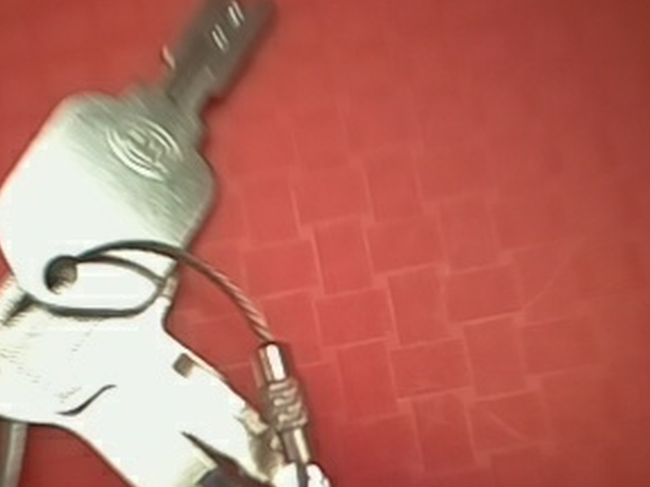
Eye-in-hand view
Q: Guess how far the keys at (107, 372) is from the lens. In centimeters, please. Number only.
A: 9.7
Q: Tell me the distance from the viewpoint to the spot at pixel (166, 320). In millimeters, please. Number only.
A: 101
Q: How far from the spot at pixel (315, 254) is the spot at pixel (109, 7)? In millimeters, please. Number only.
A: 49
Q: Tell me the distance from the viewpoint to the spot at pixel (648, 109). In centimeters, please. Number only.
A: 11.4
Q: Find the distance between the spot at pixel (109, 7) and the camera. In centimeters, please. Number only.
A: 11.4
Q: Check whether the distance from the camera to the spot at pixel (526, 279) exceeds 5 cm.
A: yes
